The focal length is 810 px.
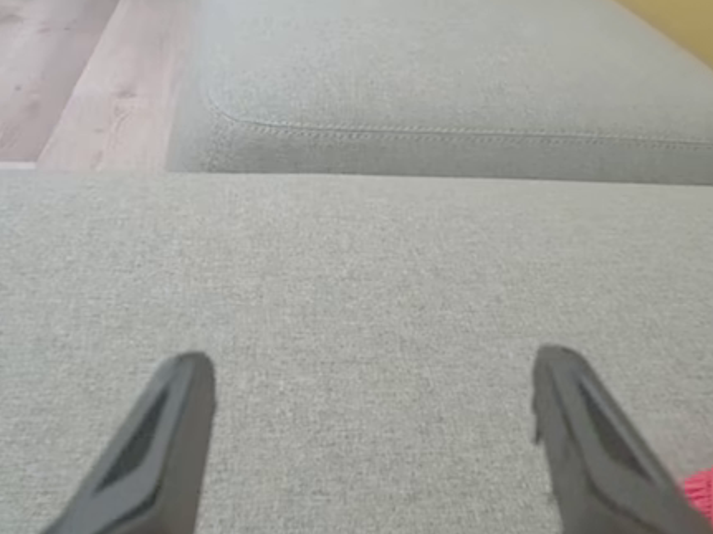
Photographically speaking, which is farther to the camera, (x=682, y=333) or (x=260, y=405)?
(x=682, y=333)

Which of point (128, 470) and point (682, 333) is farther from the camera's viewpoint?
point (682, 333)

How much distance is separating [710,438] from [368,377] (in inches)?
5.10

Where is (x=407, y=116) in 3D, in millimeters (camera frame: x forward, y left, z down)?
(678, -43, -125)

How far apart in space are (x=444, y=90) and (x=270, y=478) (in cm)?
50.2

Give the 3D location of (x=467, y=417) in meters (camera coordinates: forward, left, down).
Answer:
(0.298, -0.041, 0.056)

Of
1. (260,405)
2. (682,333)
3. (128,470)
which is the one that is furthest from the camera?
(682,333)

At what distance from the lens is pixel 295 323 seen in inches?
13.42

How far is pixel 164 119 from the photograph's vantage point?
150.8 cm

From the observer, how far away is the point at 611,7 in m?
1.030

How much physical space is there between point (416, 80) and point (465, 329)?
0.416 m

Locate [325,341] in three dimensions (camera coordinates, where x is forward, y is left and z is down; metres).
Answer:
(0.332, 0.013, 0.031)

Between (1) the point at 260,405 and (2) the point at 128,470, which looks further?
(1) the point at 260,405

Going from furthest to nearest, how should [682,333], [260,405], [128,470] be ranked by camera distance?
[682,333], [260,405], [128,470]

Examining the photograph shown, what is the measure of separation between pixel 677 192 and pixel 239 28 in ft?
1.606

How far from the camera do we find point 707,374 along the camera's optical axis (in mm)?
326

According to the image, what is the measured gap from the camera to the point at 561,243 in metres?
0.419

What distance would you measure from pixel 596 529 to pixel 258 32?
773mm

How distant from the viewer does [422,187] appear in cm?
49.1

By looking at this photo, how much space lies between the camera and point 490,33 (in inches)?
31.79

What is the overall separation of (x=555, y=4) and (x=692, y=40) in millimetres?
191

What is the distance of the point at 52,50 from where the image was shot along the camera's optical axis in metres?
1.798

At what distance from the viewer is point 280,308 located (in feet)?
1.154
